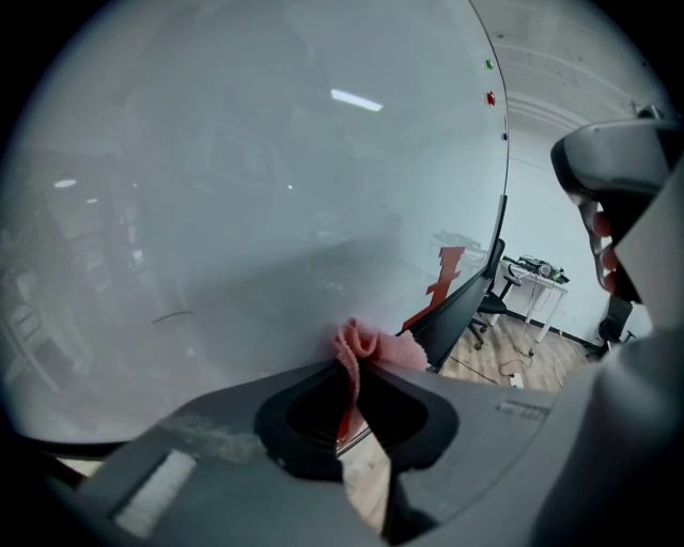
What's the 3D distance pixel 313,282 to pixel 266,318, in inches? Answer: 1
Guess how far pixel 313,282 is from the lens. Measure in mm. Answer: 77
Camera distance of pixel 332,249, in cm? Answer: 8
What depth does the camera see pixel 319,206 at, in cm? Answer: 7
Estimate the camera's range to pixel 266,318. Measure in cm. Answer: 7
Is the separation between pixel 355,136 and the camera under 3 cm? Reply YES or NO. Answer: NO
